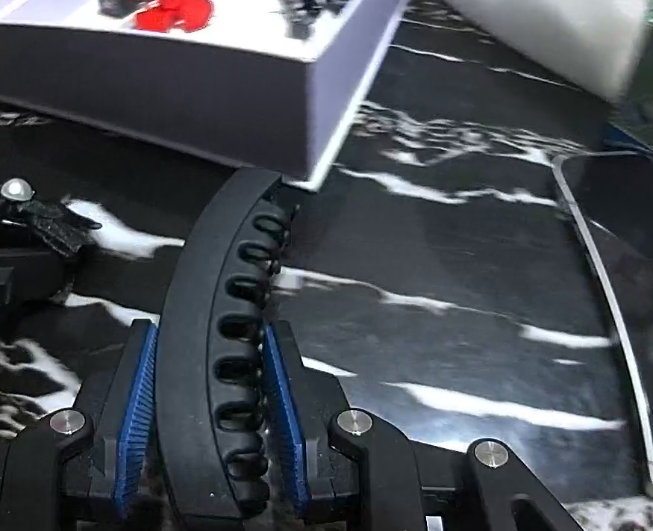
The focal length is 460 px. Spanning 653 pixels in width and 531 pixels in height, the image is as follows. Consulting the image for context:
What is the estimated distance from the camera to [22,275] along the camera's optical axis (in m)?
0.127

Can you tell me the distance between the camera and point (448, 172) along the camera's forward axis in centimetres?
18.6

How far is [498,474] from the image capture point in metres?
0.072

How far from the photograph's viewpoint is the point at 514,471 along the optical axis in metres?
0.073

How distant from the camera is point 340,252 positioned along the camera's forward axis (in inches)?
6.47

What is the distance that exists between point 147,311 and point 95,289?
2.3 cm

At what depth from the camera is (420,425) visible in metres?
0.134

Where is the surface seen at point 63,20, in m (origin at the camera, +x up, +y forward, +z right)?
(0.171, 0.249, -0.177)

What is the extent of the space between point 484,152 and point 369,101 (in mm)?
60

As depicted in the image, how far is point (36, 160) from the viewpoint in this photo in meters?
0.183

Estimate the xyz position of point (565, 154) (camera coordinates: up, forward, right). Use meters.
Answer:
(0.047, 0.196, 0.118)

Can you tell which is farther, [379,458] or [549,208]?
[549,208]

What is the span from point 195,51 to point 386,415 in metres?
0.132

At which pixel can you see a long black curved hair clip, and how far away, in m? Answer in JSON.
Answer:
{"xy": [220, 337], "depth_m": 0.115}

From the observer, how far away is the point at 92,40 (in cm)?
14.7

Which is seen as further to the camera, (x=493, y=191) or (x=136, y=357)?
(x=493, y=191)

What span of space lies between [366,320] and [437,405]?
0.037m

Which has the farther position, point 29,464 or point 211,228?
point 211,228
